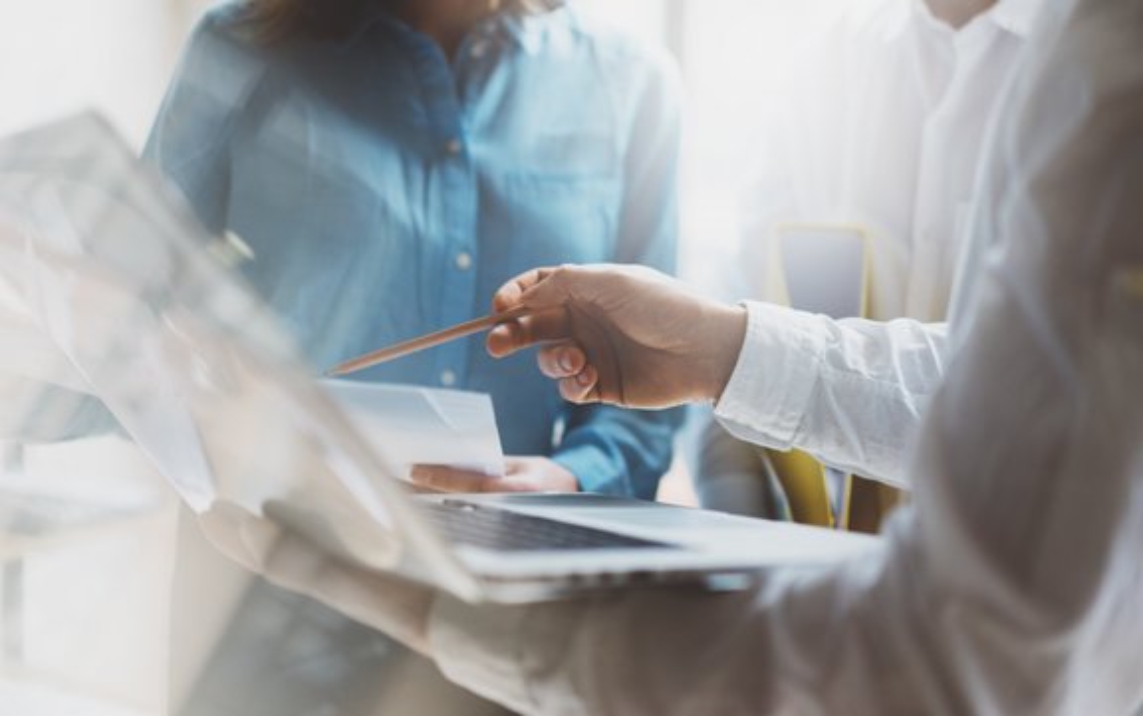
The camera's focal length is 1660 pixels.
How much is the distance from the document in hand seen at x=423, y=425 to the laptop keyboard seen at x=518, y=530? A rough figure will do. About 32 centimeters
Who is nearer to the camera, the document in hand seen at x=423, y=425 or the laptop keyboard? The laptop keyboard
